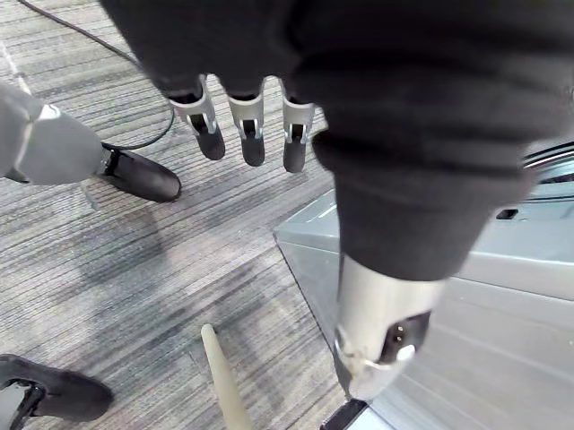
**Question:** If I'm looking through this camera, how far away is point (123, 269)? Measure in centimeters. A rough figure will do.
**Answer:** Point (123, 269) sits about 52 centimeters away.

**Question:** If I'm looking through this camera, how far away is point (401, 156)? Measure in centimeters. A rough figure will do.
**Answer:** Point (401, 156) sits about 5 centimeters away.

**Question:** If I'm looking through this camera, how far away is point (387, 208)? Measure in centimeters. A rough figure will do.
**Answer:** Point (387, 208) sits about 5 centimeters away.

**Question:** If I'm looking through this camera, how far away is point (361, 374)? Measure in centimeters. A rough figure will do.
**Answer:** Point (361, 374) sits about 8 centimeters away.

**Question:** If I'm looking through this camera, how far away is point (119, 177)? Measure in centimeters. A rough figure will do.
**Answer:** Point (119, 177) sits about 48 centimeters away.

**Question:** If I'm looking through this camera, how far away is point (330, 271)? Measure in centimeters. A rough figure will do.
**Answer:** Point (330, 271) sits about 47 centimeters away.

